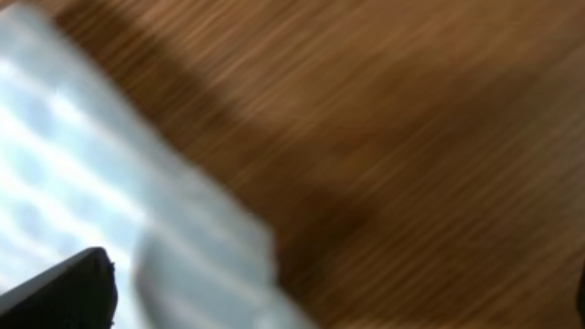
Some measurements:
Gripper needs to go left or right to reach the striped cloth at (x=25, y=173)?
Left, no doubt.

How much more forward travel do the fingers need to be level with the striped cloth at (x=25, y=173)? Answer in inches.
1.9 in.

